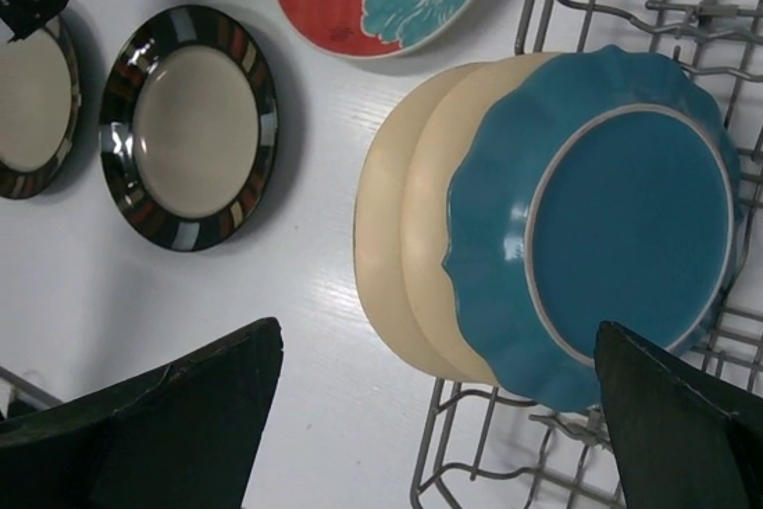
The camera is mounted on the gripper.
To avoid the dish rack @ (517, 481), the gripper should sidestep left.
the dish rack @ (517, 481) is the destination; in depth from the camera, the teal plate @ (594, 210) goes farther
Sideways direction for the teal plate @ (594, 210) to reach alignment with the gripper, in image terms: left.
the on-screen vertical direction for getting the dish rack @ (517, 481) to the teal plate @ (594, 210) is up
